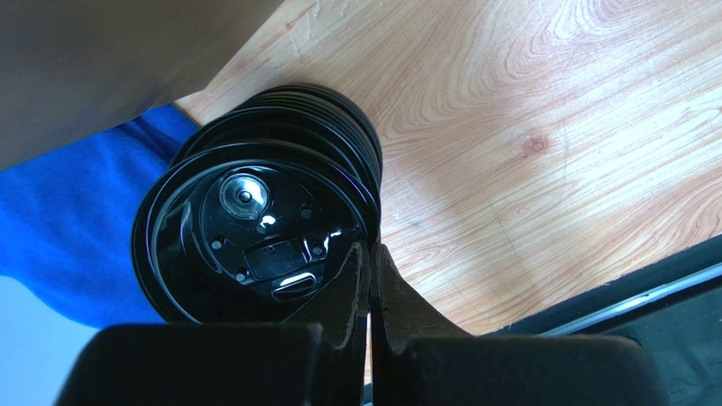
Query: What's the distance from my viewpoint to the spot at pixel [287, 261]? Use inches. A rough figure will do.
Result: 6
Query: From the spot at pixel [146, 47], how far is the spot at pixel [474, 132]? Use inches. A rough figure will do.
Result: 7
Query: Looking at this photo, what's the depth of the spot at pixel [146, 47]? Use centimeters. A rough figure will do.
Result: 13
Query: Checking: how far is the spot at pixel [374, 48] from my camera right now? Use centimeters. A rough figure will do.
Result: 22
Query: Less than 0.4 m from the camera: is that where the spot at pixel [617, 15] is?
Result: Yes
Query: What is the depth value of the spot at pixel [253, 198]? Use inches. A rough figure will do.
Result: 6
